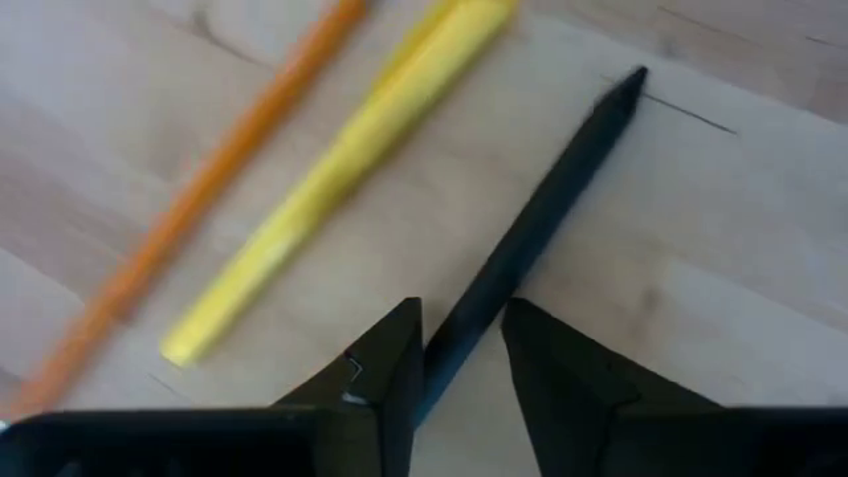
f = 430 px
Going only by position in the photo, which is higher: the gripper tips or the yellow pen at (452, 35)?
the yellow pen at (452, 35)

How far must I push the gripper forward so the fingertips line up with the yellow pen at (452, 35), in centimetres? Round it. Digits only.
2

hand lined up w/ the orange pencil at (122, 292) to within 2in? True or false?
false

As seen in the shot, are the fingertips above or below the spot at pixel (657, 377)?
above

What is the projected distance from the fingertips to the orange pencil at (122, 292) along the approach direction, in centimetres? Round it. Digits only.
1

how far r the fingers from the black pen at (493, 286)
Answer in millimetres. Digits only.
12

